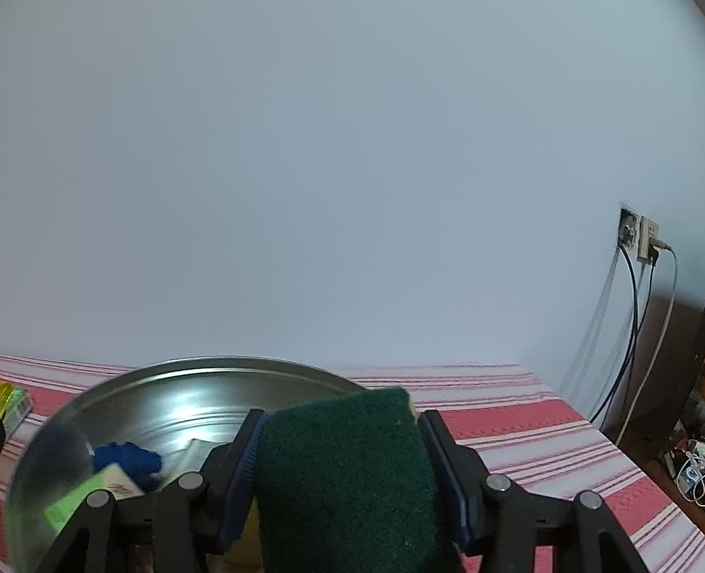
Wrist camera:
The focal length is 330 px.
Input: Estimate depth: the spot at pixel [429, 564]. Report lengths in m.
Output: ~0.063 m.
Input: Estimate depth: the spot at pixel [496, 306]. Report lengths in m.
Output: ~0.415 m.
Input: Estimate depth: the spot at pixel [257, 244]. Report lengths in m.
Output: ~0.338 m.
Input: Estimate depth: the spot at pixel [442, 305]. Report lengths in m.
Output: ~0.401 m.
